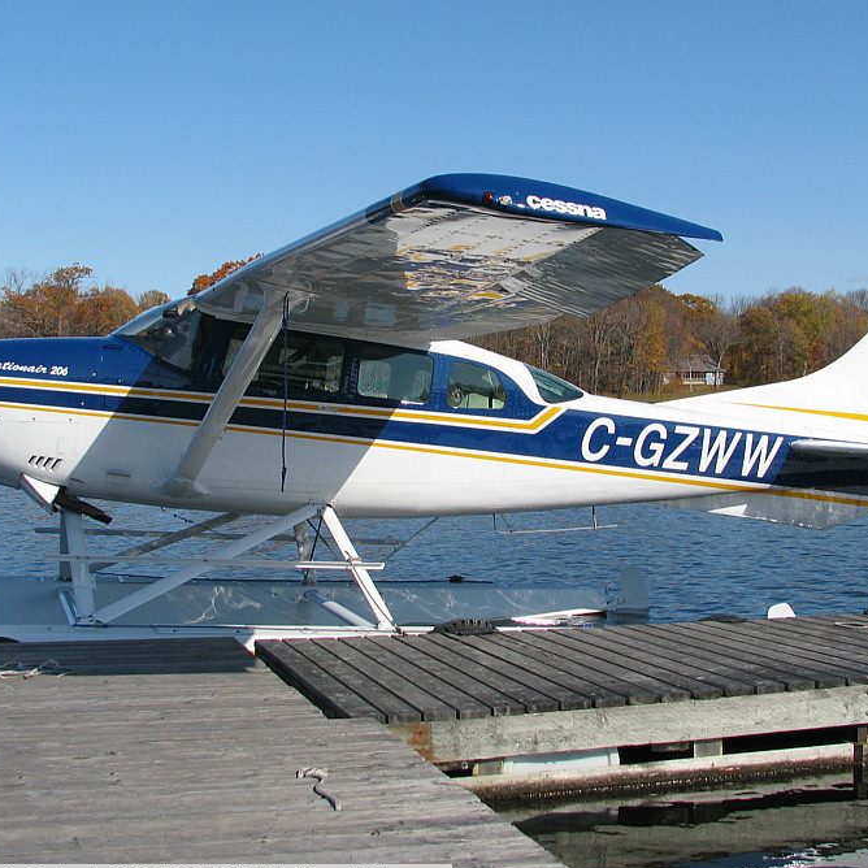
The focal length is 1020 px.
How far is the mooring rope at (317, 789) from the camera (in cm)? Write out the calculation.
Endpoints: (297, 769), (341, 808)
Actual size: about 22.8 cm
Apparent size = sqrt((341 - 297)^2 + (808 - 769)^2) = 59 px
Depth = focal length * actual size / apparent size = 1020 * 22.8 / 59 = 394.2 cm
